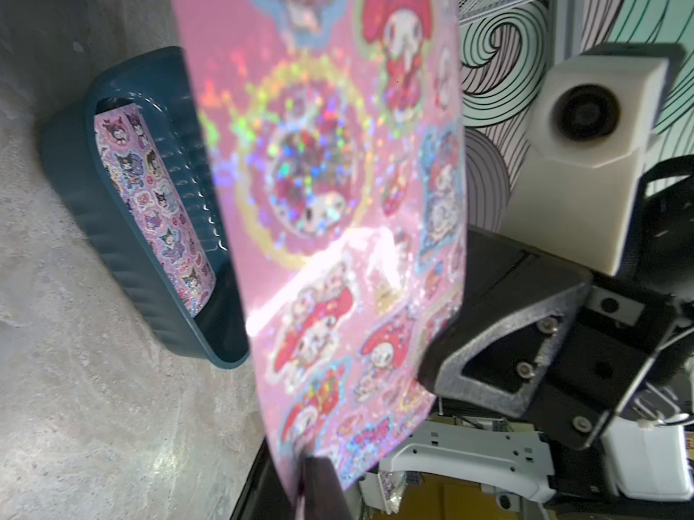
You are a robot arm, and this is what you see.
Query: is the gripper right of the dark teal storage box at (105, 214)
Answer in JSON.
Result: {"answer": true}
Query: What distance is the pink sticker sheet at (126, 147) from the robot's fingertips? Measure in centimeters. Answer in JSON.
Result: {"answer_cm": 28.0}
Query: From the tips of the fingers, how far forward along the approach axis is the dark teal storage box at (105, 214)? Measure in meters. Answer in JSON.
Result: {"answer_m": 0.165}
